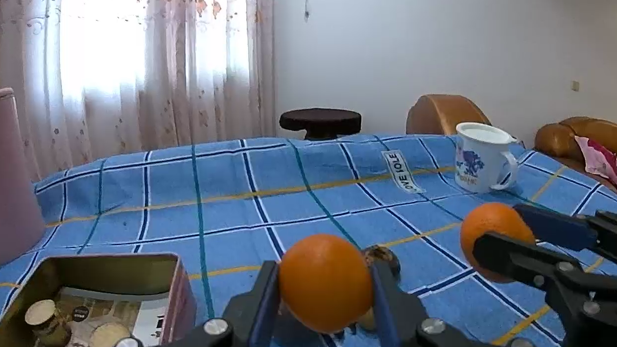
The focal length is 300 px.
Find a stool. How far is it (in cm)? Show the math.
Position in the image: (321, 123)
Edge pixels: (279, 124), (361, 124)
Size in pixels = 361 − 279 = 82 px
Actual size ≈ 58.8 cm
Distance from the camera = focal length × actual size / size in pixels = 300 × 58.8 / 82 = 215.1 cm
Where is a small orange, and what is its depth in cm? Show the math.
Position in the image: (323, 273)
Edge pixels: (296, 243), (355, 320)
Size in pixels = √((355 − 296)² + (320 − 243)²) = 97 px
Actual size ≈ 3.7 cm
Distance from the camera = focal length × actual size / size in pixels = 300 × 3.7 / 97 = 11.4 cm
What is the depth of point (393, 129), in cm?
256.7
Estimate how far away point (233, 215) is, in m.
0.365
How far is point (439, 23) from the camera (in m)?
2.147
